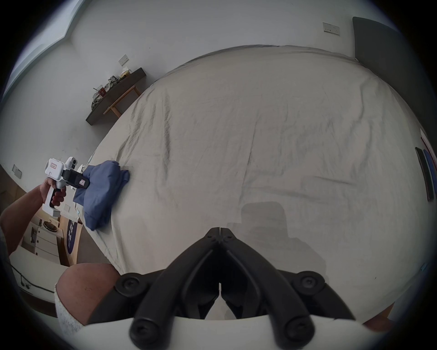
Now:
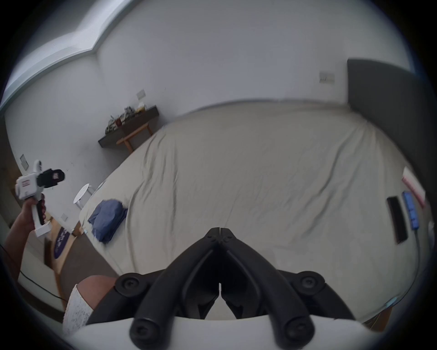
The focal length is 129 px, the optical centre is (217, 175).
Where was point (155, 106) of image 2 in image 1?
[140, 68]
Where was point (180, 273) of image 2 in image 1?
on the gripper
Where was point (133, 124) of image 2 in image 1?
[119, 89]
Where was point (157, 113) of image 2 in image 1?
[144, 74]
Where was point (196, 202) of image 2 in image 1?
[198, 133]
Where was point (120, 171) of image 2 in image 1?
[107, 136]
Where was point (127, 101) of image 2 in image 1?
[110, 71]
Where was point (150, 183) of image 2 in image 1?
[138, 133]
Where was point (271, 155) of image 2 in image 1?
[288, 81]
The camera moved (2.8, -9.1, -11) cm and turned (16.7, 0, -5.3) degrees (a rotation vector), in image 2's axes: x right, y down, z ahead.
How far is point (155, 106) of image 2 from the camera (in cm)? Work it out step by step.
Match in image 1: (140, 68)
Lens distortion: too large to triangulate
Estimated depth ≈ 144.5 cm
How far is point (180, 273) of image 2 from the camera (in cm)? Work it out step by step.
Match in image 1: it moves with the camera, so can't triangulate
Estimated depth ≈ 4.8 cm
